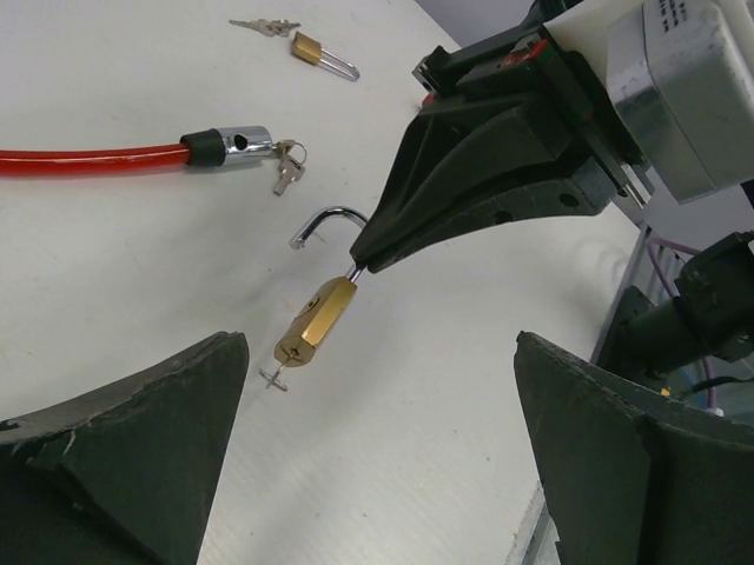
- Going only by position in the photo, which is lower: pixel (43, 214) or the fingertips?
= The fingertips.
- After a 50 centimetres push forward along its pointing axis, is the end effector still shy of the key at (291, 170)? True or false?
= False.
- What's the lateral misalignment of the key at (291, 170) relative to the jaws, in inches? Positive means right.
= -2.7
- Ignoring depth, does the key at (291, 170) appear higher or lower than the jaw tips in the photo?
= Higher.
